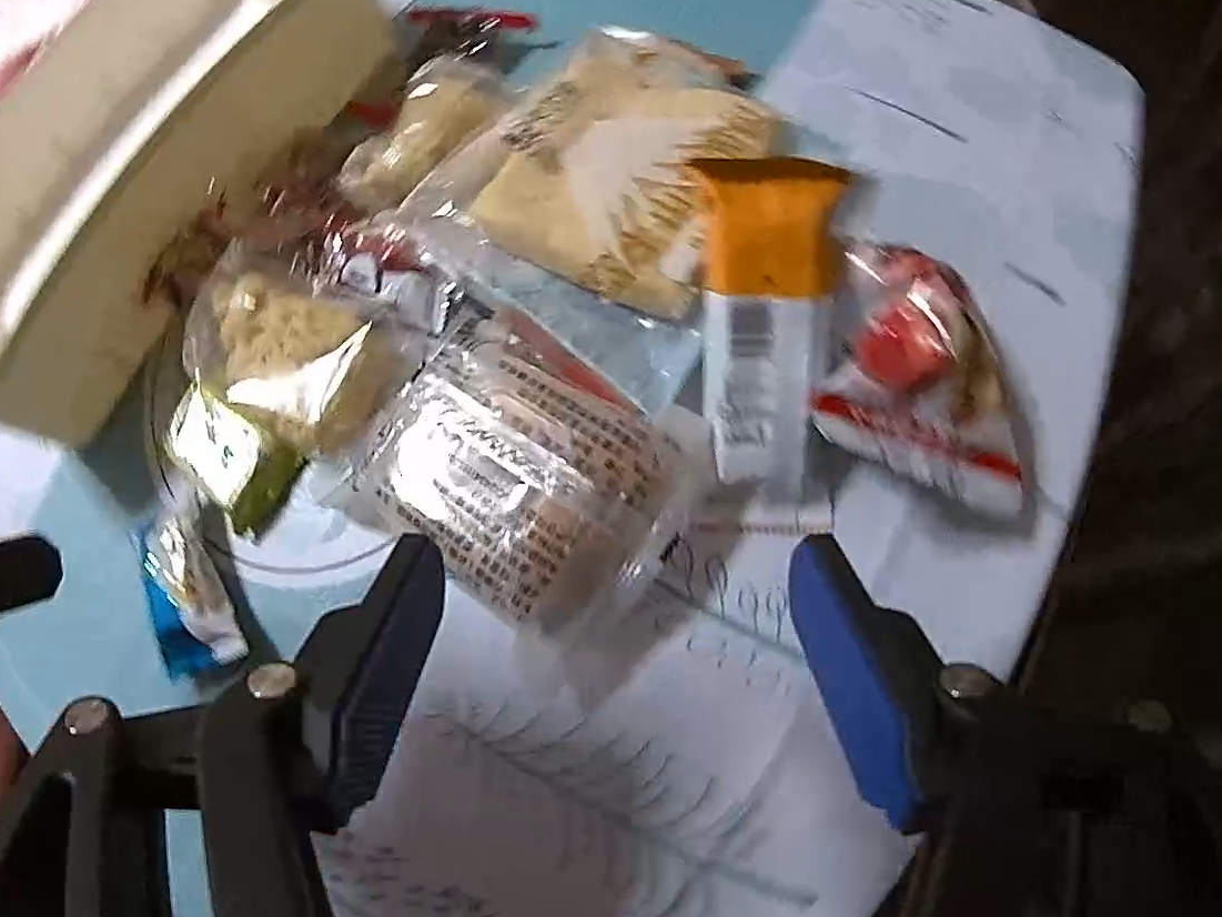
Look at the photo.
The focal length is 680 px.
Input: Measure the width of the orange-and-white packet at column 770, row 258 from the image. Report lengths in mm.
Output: I'd estimate 42 millimeters.
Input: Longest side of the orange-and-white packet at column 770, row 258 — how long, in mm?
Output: That's around 117 millimeters.
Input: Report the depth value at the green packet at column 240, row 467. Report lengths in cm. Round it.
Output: Close to 25 centimeters.
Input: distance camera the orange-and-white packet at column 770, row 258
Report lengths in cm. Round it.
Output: 21 centimeters.
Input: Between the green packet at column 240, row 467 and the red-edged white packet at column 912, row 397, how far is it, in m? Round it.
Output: Looks like 0.25 meters.
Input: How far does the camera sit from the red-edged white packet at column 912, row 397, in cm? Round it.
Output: Close to 19 centimeters.
